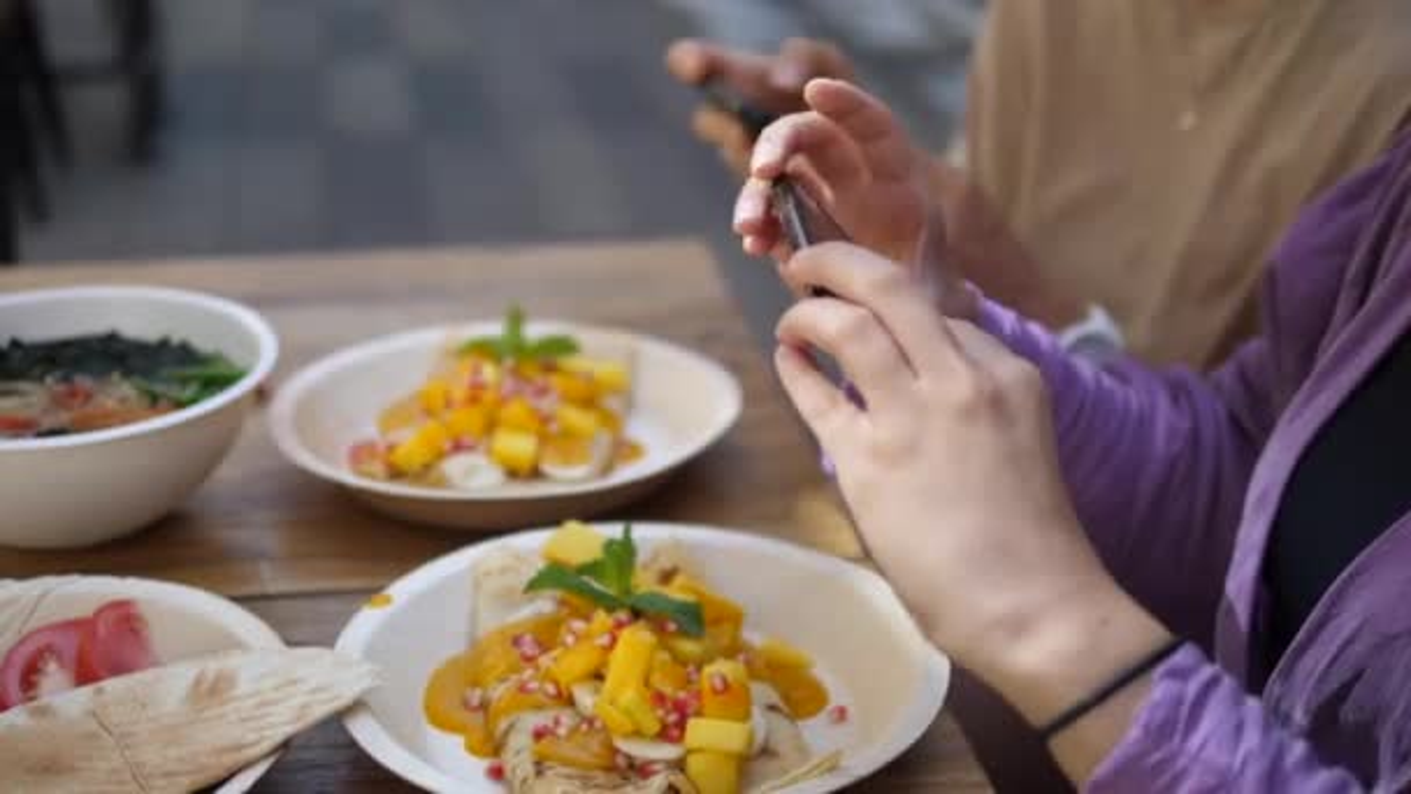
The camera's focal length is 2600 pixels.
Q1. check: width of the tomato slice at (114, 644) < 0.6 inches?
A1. no

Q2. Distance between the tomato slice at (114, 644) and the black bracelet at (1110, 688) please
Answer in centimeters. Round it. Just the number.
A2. 39

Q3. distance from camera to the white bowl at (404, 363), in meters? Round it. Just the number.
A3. 1.32

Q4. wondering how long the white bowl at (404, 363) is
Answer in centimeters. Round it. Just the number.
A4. 23

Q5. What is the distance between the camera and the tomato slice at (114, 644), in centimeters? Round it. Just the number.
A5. 101

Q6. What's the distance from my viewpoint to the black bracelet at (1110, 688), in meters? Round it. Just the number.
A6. 0.88

